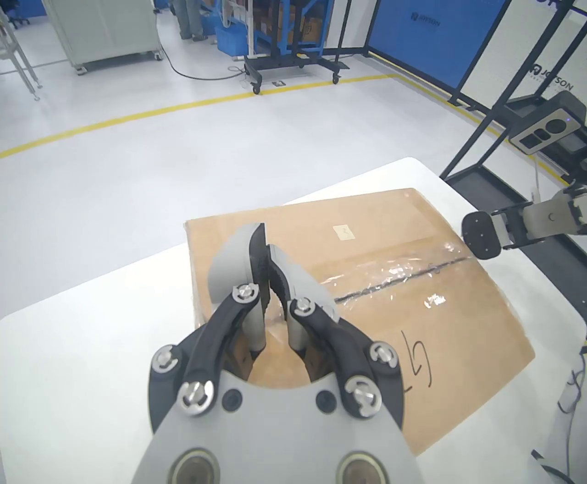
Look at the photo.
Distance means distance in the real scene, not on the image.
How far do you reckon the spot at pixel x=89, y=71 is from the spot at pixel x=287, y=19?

2.186 m.

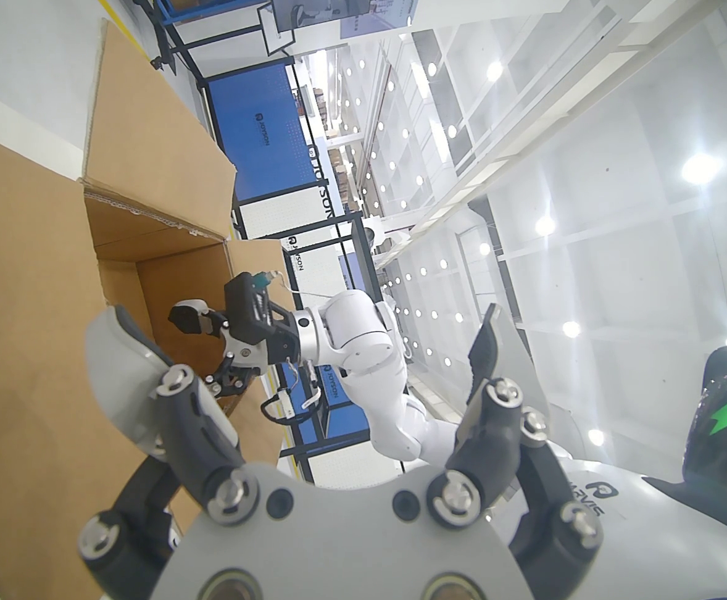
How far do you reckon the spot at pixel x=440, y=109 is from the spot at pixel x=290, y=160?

3.516 m.

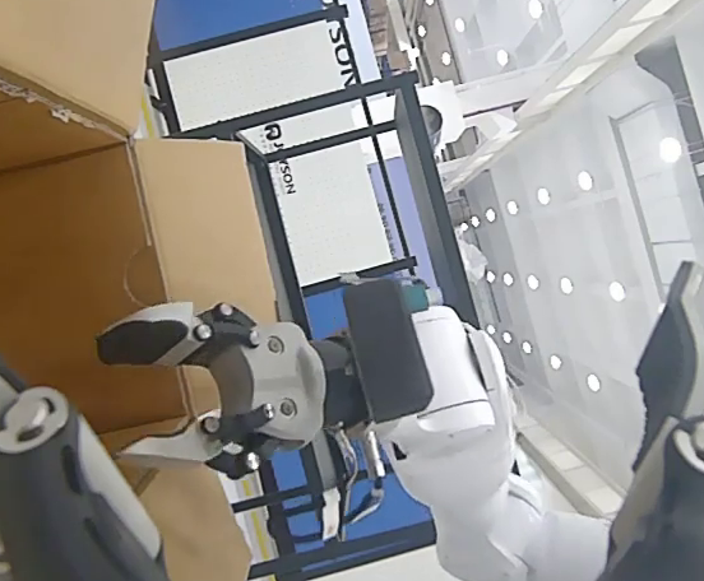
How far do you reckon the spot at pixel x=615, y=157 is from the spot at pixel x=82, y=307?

6.202 m.

